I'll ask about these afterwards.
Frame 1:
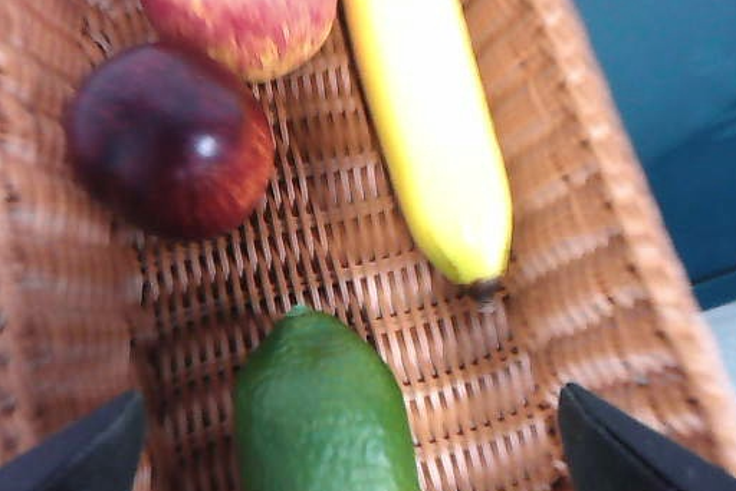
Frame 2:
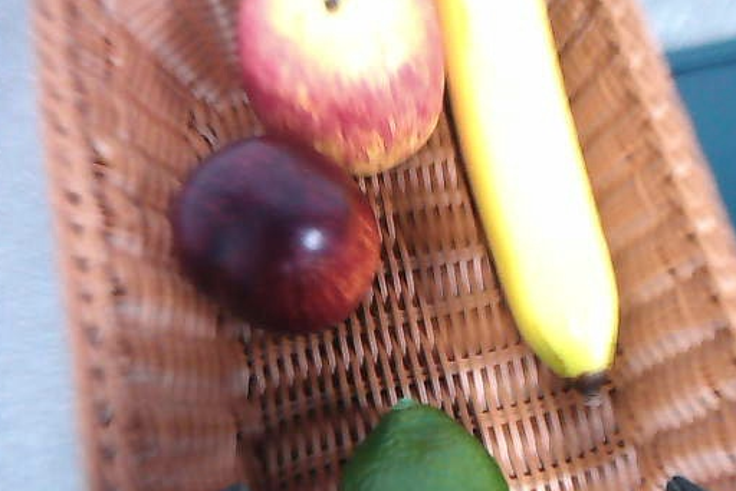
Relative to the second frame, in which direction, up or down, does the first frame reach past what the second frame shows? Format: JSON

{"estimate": "down"}

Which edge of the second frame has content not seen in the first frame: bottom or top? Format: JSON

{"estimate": "top"}

